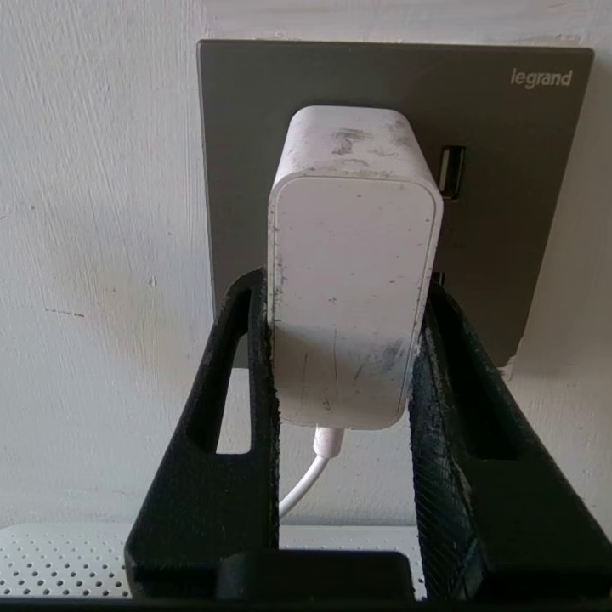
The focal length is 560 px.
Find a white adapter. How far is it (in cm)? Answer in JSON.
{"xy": [354, 196], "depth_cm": 9.8}
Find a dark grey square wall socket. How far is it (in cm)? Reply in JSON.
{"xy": [490, 99], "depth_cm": 13.1}
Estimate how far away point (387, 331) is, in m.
0.11
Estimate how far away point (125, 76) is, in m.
0.15
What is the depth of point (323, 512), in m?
0.21
